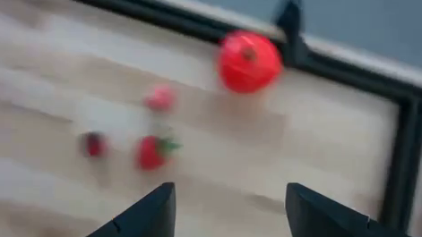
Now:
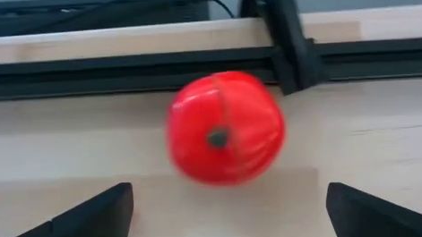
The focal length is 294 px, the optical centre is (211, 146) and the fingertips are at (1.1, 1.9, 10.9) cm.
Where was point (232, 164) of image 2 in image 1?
[248, 77]
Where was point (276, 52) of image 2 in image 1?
[285, 42]
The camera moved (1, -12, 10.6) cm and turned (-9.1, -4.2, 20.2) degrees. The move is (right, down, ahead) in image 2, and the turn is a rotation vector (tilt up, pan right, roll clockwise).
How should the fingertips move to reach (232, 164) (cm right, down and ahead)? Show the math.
In image 1: (248, 77)
Lens distortion: small
Corrected for the turn = (248, 77) rotated by (9.1, 4.2, -20.2) degrees = (236, 12)
Disparity in y = 12 - 164 = -152 px
Pixels from centre = 12 - 146 = -134 px
Depth = (focal length * move down - pixels from centre * move ahead) / disparity = (294 * (-12) - (-134) * 10.6) / (-152) = (-3528 - (-1420.4)) / (-152) = -2107.6 / (-152) = 13.9 cm
Right of the camera = (x - centre x) * depth / focal length = (232 - 211) * 13.9 / 294 = 1.0 cm
Down from the camera = (y - centre y) * depth / focal length = (164 - 146) * 13.9 / 294 = 0.9 cm
From the fingertips = (right, down, depth) - fingertips = (1.0, 0.9, 13.9) - (1.1, 1.9, 10.9) = (-0.1, -1.0, 3.0) cm
Between the fingers? no
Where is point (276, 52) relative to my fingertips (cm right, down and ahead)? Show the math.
In image 1: (285, 42)
Lens distortion: small
Corrected for the turn = (285, 42) rotated by (9.1, 4.2, -20.2) degrees = (261, -41)
Disparity in y = -41 - 52 = -93 px
Pixels from centre = -41 - 146 = -187 px
Depth = (focal length * move down - pixels from centre * move ahead) / disparity = (294 * (-12) - (-187) * 10.6) / (-93) = (-3528 - (-1982.2)) / (-93) = -1545.8 / (-93) = 16.6 cm
Right of the camera = (x - centre x) * depth / focal length = (276 - 211) * 16.6 / 294 = 3.7 cm
Down from the camera = (y - centre y) * depth / focal length = (52 - 146) * 16.6 / 294 = -5.3 cm
From the fingertips = (right, down, depth) - fingertips = (3.7, -5.3, 16.6) - (1.1, 1.9, 10.9) = (2.6, -7.2, 5.7) cm
Between the fingers? no
